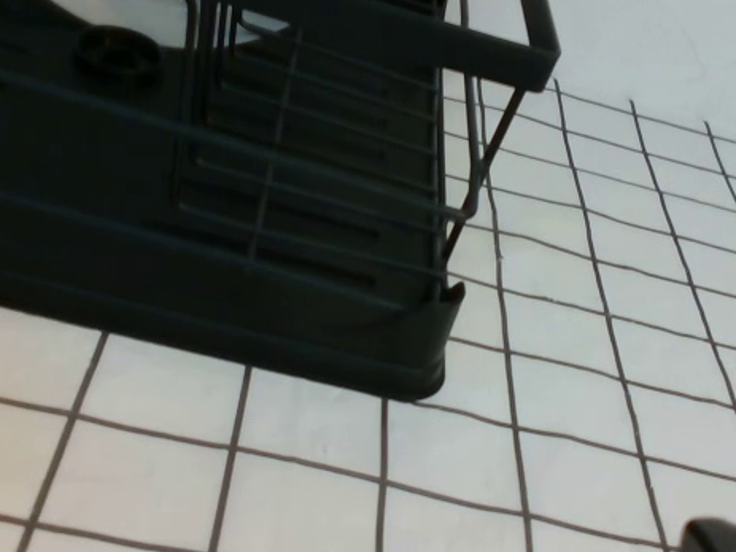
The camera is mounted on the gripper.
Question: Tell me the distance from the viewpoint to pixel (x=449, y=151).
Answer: 17.9 inches

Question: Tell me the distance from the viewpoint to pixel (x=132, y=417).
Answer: 11.2 inches

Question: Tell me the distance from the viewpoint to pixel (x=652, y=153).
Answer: 20.5 inches

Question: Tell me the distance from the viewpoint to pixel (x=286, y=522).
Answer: 10.8 inches

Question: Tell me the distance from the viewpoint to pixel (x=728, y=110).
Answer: 22.6 inches

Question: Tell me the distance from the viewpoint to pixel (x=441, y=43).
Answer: 10.2 inches

